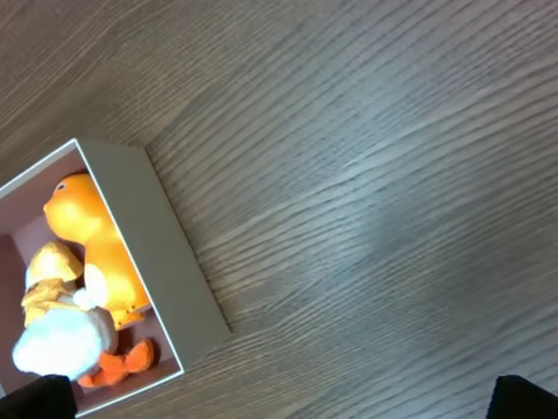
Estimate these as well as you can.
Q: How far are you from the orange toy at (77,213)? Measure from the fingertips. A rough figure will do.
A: 12 in
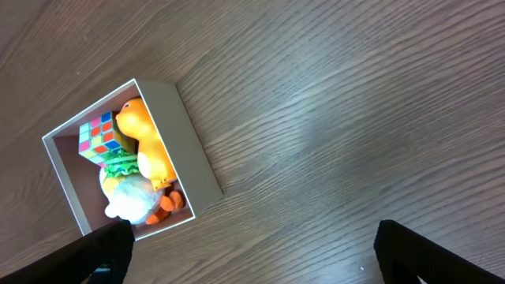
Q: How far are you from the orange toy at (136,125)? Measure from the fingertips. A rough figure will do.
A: 12 in
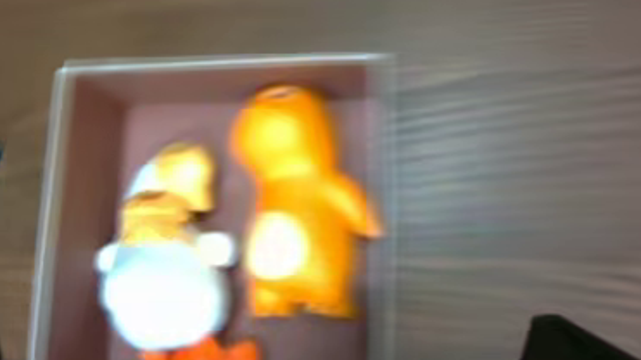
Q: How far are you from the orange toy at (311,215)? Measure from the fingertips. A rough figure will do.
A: 9 in
